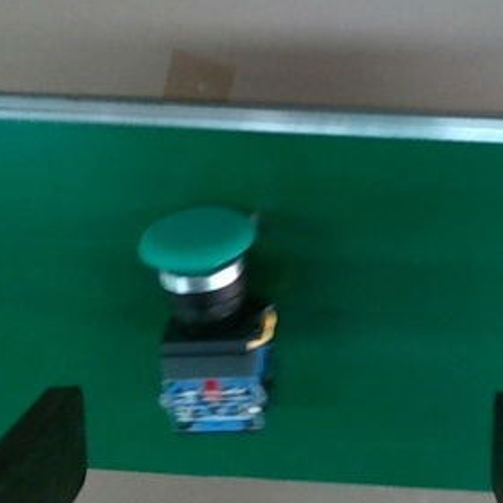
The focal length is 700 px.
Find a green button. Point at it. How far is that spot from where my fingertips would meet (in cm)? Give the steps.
Where the fingertips would meet: pixel (295, 410), depth ≈ 16.4 cm
Green button: pixel (195, 242), depth ≈ 23.4 cm
Forward = object depth − fingertip depth = 23.4 − 16.4 = 7.0 cm
Right of the fingertips ≈ -3.8 cm
Down from the fingertips ≈ -3.1 cm
Distance = √(forward² + right² + down²) = √(7.0² + (-3.8)² + (-3.1)²) = 8.5 cm
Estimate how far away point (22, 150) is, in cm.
24.6
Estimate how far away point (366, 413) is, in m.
0.268
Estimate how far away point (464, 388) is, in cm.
26.3
